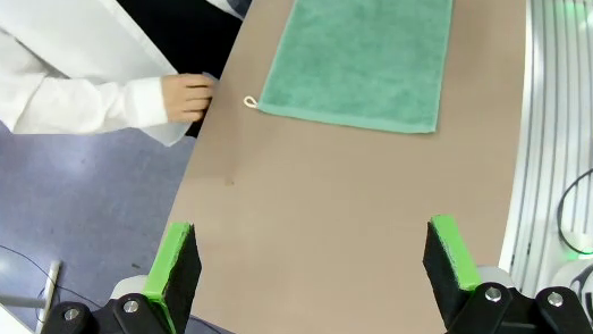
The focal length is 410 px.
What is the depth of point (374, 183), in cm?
69.0
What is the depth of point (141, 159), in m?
1.90
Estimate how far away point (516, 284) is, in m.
0.68
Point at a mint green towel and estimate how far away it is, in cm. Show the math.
Location: (362, 49)
Edges: (281, 38), (443, 61)
Size in pixels = sqrt((443 - 281)^2 + (61 - 38)^2) = 164 px
True size ≈ 33.3 cm
Distance = focal length * true size / size in pixels = 410 * 33.3 / 164 = 83.2 cm
